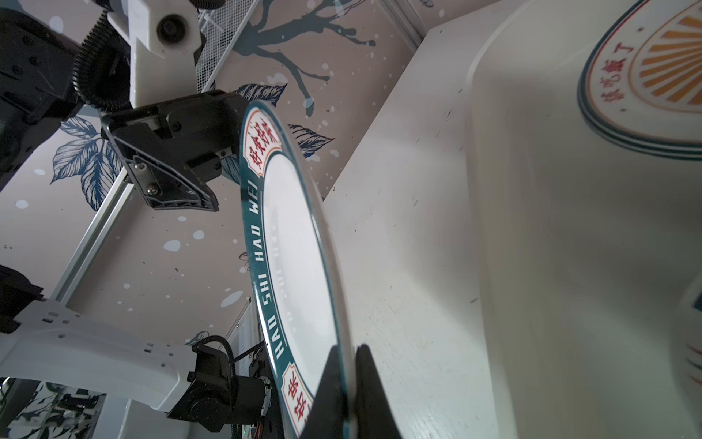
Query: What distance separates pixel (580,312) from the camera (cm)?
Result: roughly 18.4 centimeters
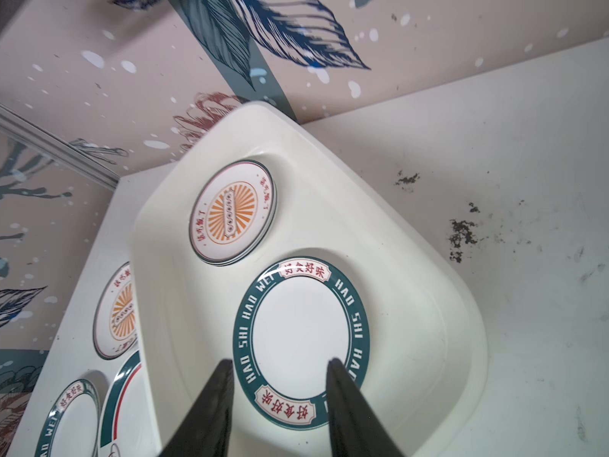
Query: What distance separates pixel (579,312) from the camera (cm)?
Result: roughly 24.1 centimeters
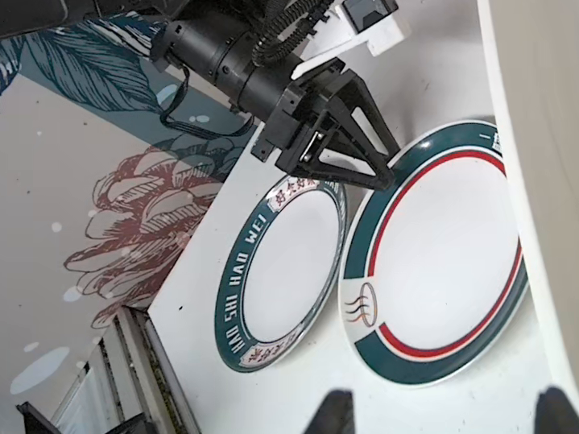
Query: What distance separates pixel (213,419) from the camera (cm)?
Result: roughly 54.9 centimeters
